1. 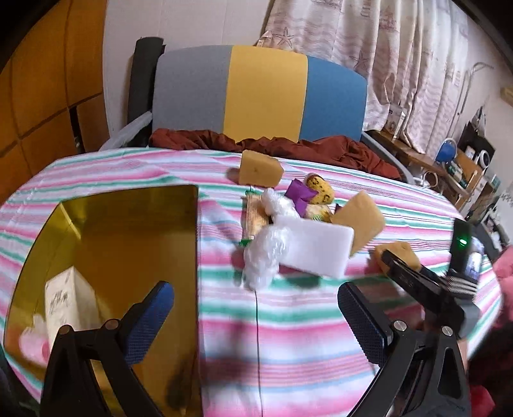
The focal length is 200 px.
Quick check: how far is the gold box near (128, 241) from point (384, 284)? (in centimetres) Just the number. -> 38.1
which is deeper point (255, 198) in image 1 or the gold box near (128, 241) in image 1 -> point (255, 198) in image 1
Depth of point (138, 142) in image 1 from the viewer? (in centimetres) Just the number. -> 76.5
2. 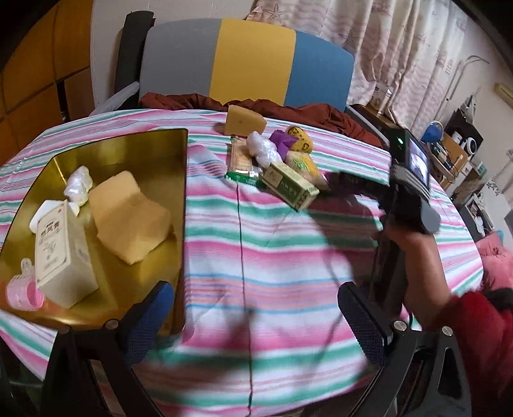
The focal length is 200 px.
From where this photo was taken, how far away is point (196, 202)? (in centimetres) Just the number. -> 23.9
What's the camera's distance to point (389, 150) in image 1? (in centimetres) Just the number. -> 90.7
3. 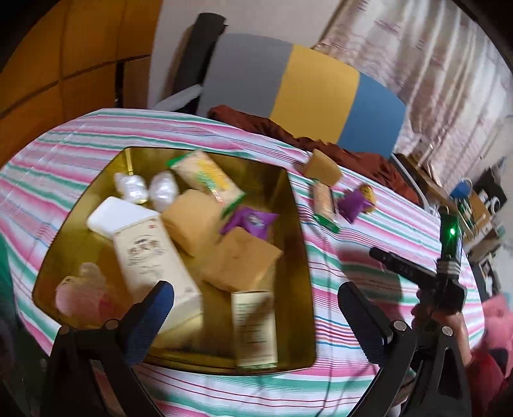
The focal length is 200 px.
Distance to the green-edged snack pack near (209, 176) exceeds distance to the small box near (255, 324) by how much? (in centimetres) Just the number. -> 12.2
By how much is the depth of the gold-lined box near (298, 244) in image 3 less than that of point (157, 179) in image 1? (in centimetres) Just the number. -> 12.2
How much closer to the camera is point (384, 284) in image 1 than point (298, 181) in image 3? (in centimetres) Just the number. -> 14.0
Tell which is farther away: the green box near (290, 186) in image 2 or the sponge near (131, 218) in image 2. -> green box
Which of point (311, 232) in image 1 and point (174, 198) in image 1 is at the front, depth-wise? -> point (311, 232) in image 1
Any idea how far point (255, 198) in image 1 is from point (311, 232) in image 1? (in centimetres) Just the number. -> 12.3
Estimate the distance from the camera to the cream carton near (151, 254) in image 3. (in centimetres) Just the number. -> 15.2
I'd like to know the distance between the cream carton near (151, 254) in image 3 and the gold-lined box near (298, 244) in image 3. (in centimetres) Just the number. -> 15.4
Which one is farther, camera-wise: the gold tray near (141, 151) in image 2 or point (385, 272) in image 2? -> gold tray near (141, 151) in image 2
